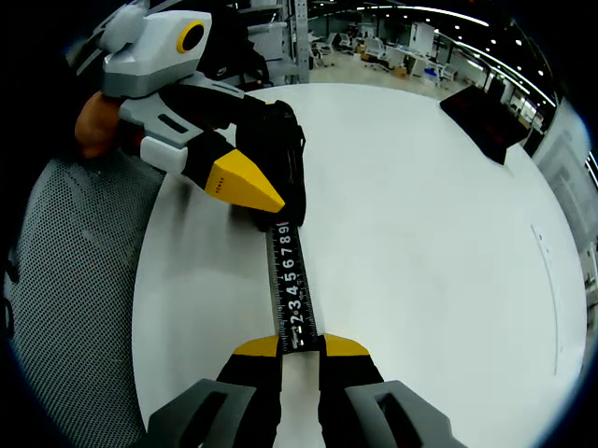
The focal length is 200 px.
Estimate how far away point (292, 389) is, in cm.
10.6
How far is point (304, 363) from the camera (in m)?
0.116
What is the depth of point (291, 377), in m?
0.111
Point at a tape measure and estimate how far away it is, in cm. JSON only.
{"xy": [297, 331], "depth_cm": 10.7}
